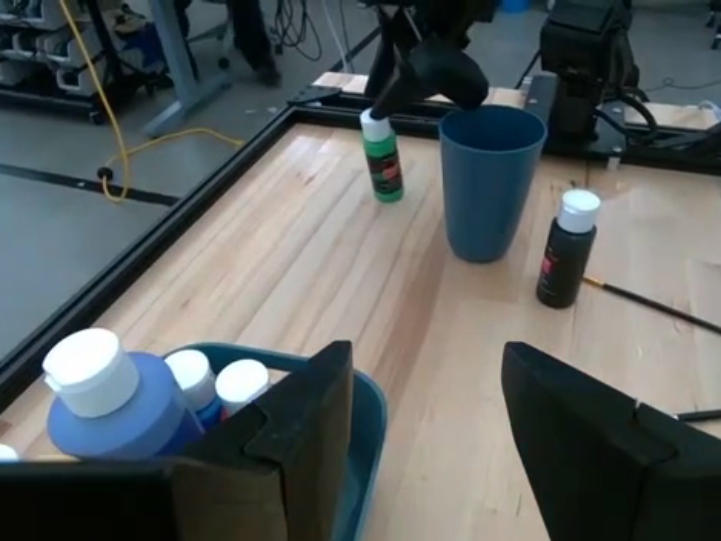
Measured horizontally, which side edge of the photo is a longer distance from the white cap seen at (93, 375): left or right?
right
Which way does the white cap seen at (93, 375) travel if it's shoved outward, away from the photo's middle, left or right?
left
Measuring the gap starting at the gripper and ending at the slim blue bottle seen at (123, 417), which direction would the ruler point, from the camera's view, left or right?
left
